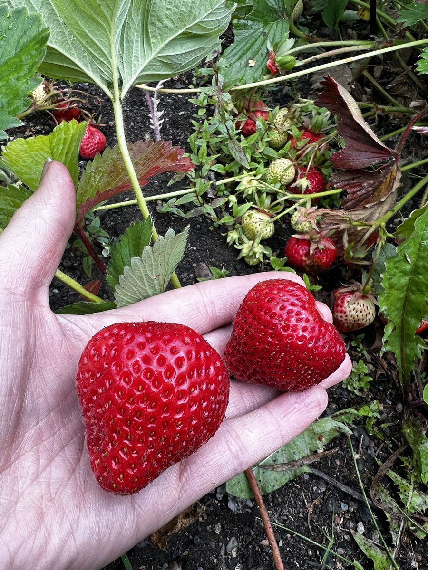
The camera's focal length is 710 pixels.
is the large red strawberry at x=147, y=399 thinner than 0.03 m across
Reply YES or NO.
NO
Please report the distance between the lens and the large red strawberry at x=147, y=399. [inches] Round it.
From the lens, the large red strawberry at x=147, y=399 is about 10 in away.
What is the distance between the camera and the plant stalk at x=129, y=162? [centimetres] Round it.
Measured from the camera, the plant stalk at x=129, y=162 is 30 cm away.
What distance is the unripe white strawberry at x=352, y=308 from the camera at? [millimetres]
Along the camera's viewing axis, the unripe white strawberry at x=352, y=308 is 342 mm out.
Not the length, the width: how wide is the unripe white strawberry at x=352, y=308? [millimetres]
Side to side, the width of the unripe white strawberry at x=352, y=308 is about 22 mm.
